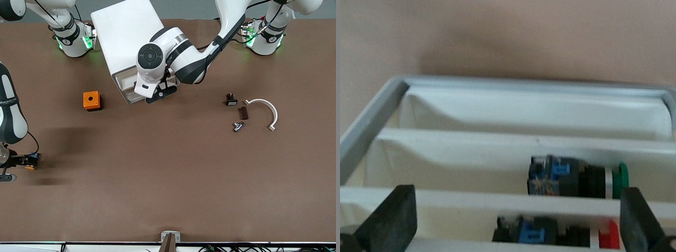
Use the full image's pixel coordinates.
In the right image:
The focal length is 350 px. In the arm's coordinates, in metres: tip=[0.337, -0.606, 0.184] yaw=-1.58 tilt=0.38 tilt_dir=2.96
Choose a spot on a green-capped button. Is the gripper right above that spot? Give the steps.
Green-capped button: at (582, 179)
Spot straight below the gripper: (542, 50)
Gap right in the image ≈ 0.037 m
Gap up in the image ≈ -0.064 m
Image right, in the arm's axes = (cos(yaw), sin(yaw)) = (cos(-1.58), sin(-1.58)) = (-0.009, -1.000)
Image up, in the arm's axes = (-sin(yaw), cos(yaw)) = (1.000, -0.009)
Move = gap right × image right + gap up × image up = 0.037 × (-0.009, -1.000) + (-0.064) × (1.000, -0.009) = (-0.064, -0.036) m
Goal = tip + move = (0.337, -0.606) + (-0.064, -0.036) = (0.273, -0.642) m
Length of the move = √((-0.064)² + (-0.036)²) = 0.073 m
Lined up (within 0.02 m)? 0.073 ≥ 0.02, so no
